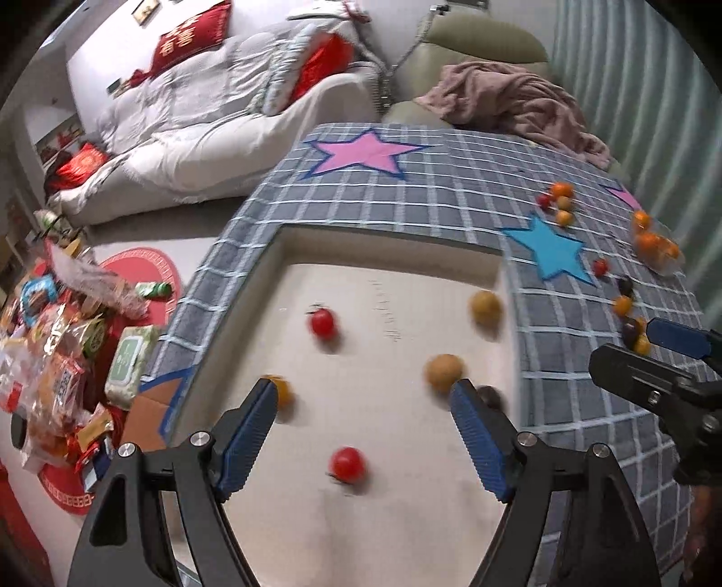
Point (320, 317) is 2.0 cm above the table.
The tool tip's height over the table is 5.7 cm.
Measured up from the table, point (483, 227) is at 0.0 cm.
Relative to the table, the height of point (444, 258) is 1.6 cm.
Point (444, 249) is 2.3 cm above the table.
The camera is 18.3 cm above the table.
